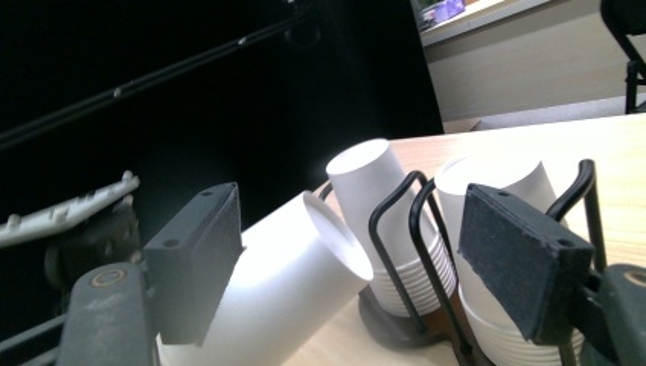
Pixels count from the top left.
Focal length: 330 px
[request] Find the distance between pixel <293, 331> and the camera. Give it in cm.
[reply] 14.9 centimeters
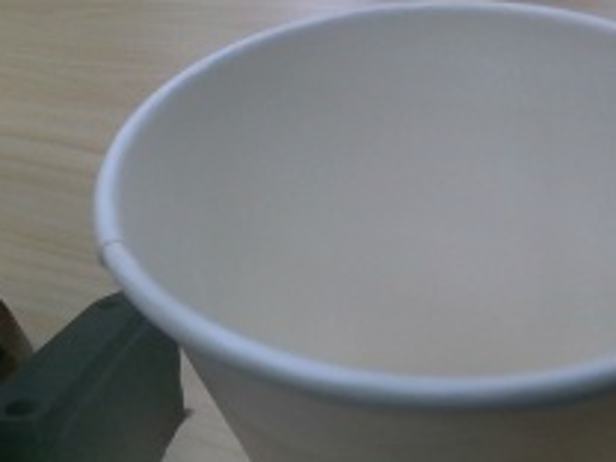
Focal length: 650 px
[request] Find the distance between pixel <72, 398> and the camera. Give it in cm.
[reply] 6.9 centimeters
